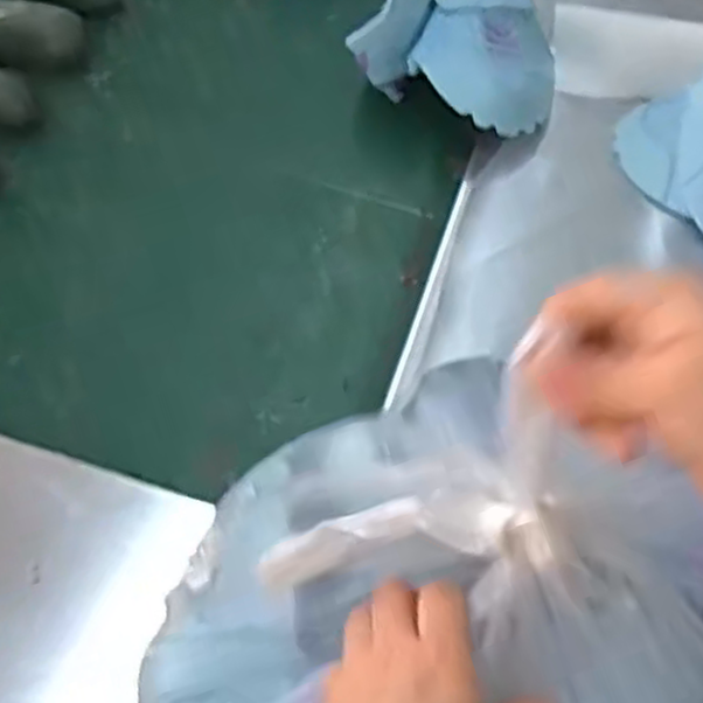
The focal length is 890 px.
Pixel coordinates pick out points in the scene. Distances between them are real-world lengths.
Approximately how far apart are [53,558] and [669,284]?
468mm

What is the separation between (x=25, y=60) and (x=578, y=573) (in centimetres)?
70.8

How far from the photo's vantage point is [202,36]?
84.6cm

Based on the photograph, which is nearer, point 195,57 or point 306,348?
point 306,348

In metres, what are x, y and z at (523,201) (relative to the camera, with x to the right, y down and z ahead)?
(0.141, -0.123, 0.720)

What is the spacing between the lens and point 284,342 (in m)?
0.712

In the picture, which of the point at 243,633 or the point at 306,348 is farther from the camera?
the point at 306,348

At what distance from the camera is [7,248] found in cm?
75.9

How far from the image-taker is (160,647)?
0.506 m

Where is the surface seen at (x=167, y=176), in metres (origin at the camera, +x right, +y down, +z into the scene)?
(-0.158, -0.151, 0.771)

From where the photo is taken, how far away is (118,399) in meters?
0.680

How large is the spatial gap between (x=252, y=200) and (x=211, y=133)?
7.7 cm

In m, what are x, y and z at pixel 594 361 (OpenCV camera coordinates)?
(0.083, 0.003, 0.302)

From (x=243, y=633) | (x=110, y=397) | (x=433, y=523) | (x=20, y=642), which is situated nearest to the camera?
(x=433, y=523)

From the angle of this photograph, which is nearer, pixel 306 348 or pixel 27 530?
pixel 27 530

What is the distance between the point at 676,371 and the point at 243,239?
20.12 inches

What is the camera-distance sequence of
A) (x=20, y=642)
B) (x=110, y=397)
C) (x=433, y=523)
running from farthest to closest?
(x=110, y=397), (x=20, y=642), (x=433, y=523)

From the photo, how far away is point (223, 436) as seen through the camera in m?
0.670

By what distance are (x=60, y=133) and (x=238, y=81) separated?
16.7cm

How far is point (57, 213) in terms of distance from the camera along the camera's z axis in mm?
768

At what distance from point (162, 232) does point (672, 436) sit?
1.772 ft

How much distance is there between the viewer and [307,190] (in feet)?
2.533

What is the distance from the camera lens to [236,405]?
682mm
